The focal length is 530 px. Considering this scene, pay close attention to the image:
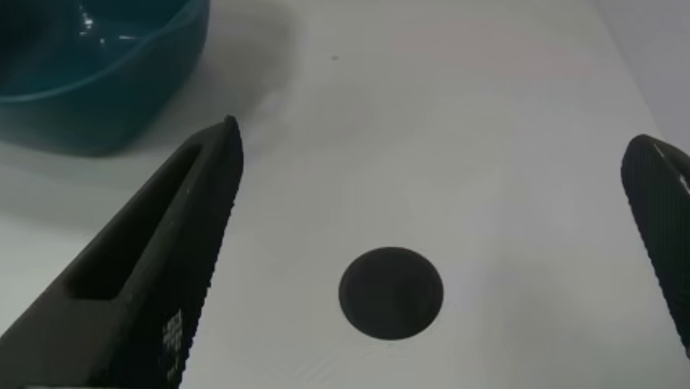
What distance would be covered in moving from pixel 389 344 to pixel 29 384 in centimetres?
23.3

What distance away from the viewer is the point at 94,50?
0.466 metres

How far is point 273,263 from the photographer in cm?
32.2

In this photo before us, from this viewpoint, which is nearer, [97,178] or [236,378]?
[236,378]

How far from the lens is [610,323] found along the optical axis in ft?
0.925

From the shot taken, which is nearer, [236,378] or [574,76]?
[236,378]

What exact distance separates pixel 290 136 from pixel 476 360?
20.6 cm

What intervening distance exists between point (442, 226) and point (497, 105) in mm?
126

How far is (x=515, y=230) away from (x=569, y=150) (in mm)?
86

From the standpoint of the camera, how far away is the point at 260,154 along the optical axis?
0.381 metres

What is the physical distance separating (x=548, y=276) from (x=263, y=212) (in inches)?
7.17

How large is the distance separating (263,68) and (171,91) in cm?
8.6

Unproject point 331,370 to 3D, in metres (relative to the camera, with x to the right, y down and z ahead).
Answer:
(-0.006, 0.091, 0.279)

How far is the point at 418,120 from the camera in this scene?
1.289ft

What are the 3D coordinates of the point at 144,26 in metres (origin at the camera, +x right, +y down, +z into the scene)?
(-0.176, -0.148, 0.468)

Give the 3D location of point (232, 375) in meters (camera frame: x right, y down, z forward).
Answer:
(-0.057, 0.093, 0.281)

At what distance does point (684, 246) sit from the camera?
9.4cm

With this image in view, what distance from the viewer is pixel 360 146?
38.0cm

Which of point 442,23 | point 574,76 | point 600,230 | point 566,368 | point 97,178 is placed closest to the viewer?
point 566,368

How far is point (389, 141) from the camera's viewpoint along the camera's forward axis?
0.381 metres

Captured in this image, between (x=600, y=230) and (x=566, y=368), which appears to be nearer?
(x=566, y=368)

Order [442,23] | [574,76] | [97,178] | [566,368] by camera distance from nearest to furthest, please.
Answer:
[566,368] → [97,178] → [574,76] → [442,23]

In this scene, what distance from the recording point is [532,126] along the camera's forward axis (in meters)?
0.382
